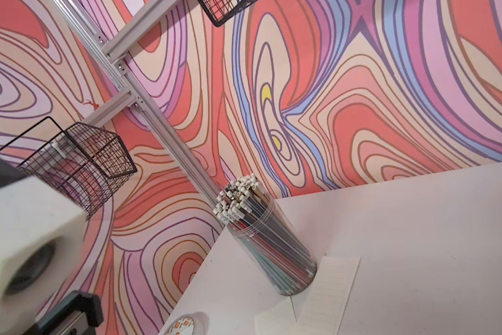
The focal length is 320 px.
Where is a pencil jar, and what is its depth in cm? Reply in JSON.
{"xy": [248, 210], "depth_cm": 44.9}
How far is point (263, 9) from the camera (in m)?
0.531
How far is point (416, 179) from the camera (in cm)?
56.7
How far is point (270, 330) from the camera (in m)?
0.506
